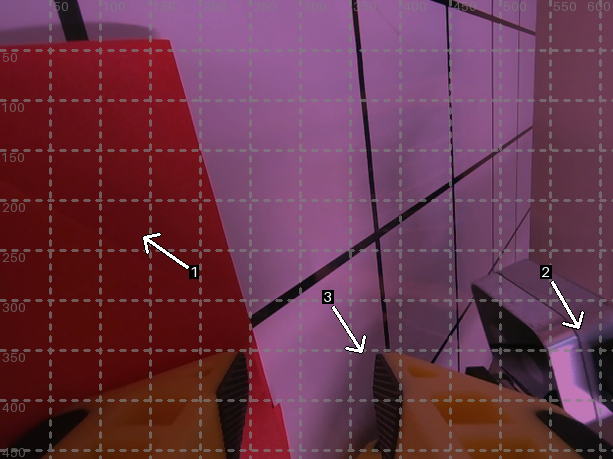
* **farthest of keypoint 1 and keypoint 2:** keypoint 2
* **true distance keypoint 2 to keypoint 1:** 11 centimetres
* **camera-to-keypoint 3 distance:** 16 centimetres
